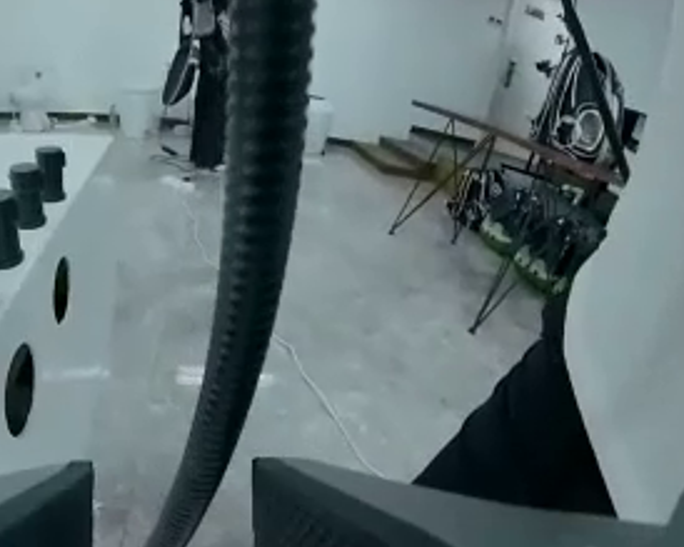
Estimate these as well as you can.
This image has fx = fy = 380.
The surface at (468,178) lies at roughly 289.8 cm from the camera.
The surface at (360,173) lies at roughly 334.7 cm from the camera.
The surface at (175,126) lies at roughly 334.5 cm from the camera.
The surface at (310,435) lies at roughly 93.7 cm from the camera.
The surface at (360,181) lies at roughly 314.9 cm from the camera.
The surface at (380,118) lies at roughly 421.5 cm from the camera.
